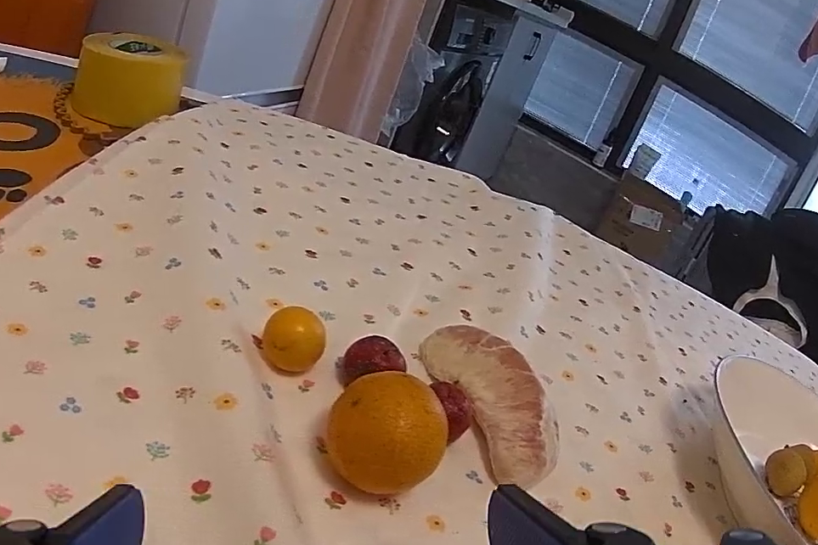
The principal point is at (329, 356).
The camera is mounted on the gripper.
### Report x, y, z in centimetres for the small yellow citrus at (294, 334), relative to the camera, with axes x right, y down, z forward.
-1.0, -0.4, 24.3

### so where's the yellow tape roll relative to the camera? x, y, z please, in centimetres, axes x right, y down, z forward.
-12.8, -17.9, 38.4

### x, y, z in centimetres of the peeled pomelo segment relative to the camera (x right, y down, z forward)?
7.9, 2.6, 25.5

